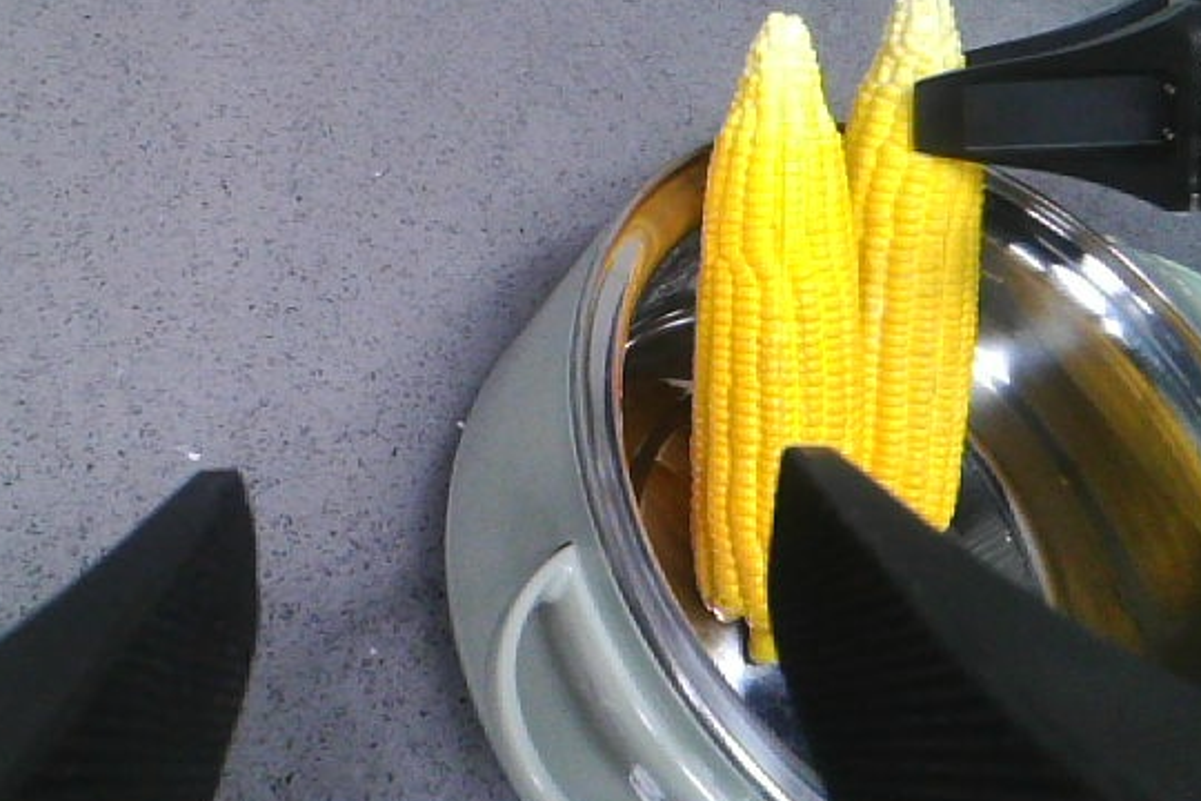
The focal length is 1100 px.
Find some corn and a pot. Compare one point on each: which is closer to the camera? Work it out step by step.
Corn: pixel (779, 299), depth ≈ 31.3 cm
Pot: pixel (626, 710), depth ≈ 25.4 cm
Comparison: 25.4 < 31.3
Closer: pot
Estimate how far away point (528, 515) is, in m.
0.288
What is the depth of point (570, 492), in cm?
26.8
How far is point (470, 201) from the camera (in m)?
0.481
